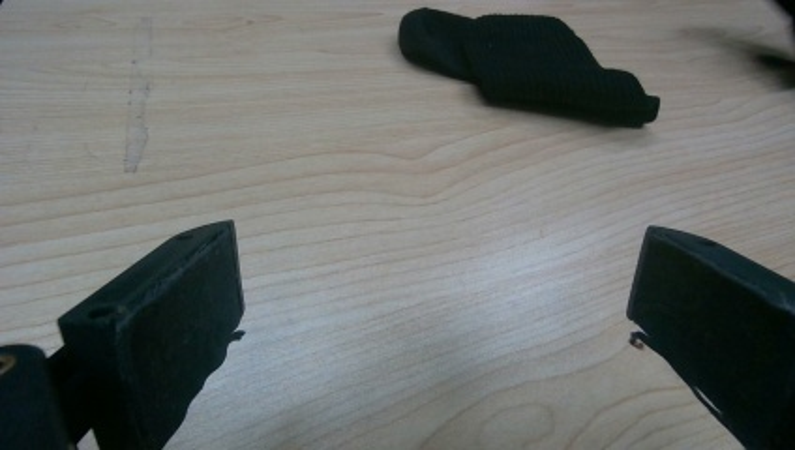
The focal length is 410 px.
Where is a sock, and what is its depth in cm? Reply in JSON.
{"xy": [535, 64], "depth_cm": 22.7}
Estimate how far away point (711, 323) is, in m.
0.072
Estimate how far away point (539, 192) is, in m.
0.187
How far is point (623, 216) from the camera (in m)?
0.182
